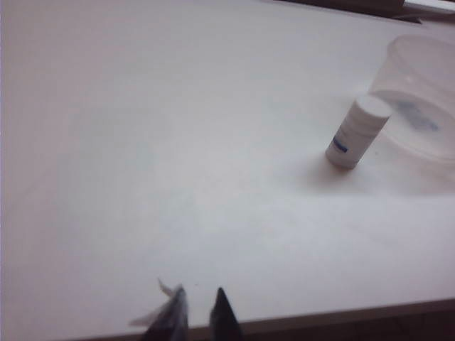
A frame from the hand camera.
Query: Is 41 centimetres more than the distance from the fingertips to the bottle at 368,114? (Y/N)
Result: Y
